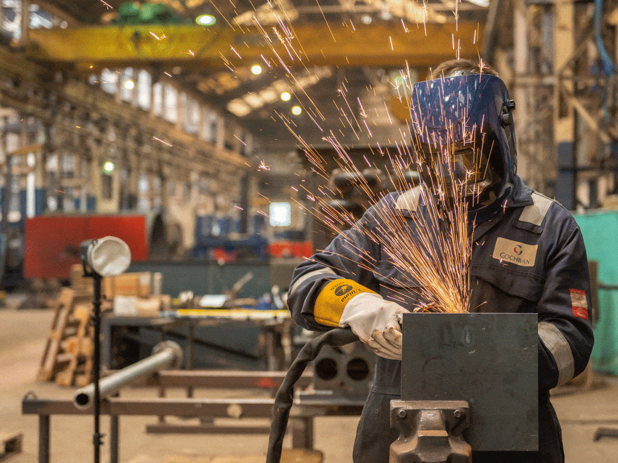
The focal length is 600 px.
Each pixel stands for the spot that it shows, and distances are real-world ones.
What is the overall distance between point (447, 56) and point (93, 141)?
765cm

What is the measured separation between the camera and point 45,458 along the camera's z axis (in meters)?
3.08

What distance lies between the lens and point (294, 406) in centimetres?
293

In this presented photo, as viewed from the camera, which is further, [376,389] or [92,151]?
[92,151]

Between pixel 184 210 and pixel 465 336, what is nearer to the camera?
pixel 465 336

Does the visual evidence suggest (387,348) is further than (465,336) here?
Yes

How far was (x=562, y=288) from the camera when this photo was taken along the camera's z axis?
1.42 m

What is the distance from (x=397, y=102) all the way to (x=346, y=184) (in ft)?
22.1

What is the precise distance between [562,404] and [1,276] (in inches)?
437

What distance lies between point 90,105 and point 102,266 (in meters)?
10.6

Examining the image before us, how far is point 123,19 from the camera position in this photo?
8897 mm

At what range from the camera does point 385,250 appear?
1.71m

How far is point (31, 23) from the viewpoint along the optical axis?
1197cm

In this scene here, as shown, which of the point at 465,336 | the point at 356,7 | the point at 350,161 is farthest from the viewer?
the point at 356,7

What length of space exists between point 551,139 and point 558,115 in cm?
299

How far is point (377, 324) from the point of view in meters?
1.31

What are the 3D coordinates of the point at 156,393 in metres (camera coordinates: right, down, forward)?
(-1.44, 1.53, 5.65)

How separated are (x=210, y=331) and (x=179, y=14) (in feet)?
18.8

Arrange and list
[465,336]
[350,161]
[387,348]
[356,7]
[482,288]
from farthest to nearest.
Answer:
[356,7] → [350,161] → [482,288] → [387,348] → [465,336]

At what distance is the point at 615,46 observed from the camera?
610cm

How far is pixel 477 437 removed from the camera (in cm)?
107

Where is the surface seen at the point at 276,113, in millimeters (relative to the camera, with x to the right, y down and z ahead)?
(-1174, -4213, 21445)

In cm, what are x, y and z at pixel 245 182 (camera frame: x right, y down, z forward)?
(-212, -164, 2008)
